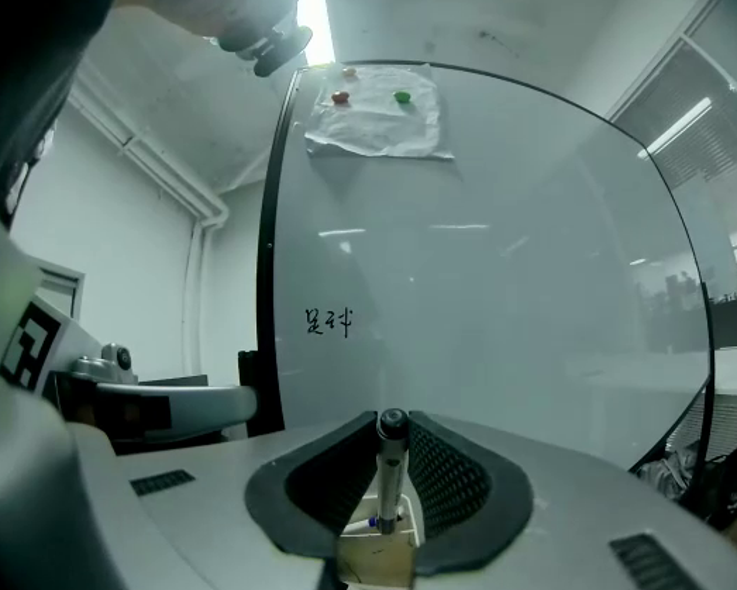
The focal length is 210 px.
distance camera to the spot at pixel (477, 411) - 19.1 cm
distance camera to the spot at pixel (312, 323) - 21.6 cm
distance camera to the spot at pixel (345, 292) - 22.3 cm
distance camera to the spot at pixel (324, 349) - 21.0 cm
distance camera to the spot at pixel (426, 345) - 20.9 cm
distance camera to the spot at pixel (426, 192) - 24.9 cm
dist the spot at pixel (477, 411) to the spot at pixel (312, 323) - 20.1 cm
